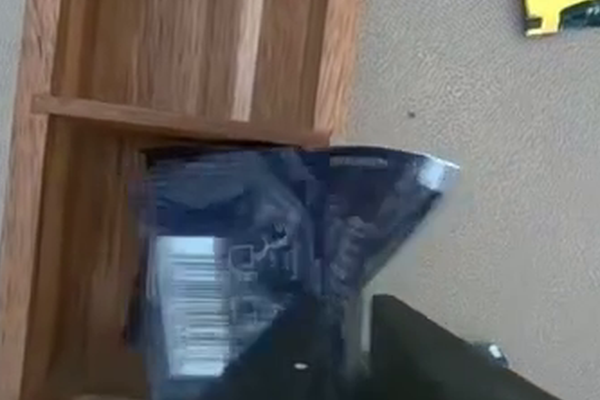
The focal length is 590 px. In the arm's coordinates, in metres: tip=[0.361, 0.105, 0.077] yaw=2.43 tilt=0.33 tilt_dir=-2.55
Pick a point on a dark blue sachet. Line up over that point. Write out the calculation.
Dark blue sachet: pixel (263, 260)
Where the gripper would land: (304, 264)
Offset right in the picture ≈ -0.016 m
Offset up in the picture ≈ 0.010 m
Picture right, in the arm's axes = (cos(yaw), sin(yaw)) = (cos(2.43), sin(2.43)) = (-0.757, 0.653)
Picture up, in the arm's axes = (-sin(yaw), cos(yaw)) = (-0.653, -0.757)
Move = offset right × picture right + offset up × picture up = -0.016 × (-0.757, 0.653) + 0.010 × (-0.653, -0.757) = (0.006, -0.018) m
New position = tip + move = (0.361, 0.105) + (0.006, -0.018) = (0.367, 0.087) m
Distance to move = √(0.006² + (-0.018)²) = 0.019 m
Lined up before moving (within 0.02 m)? 0.019 < 0.02, so yes
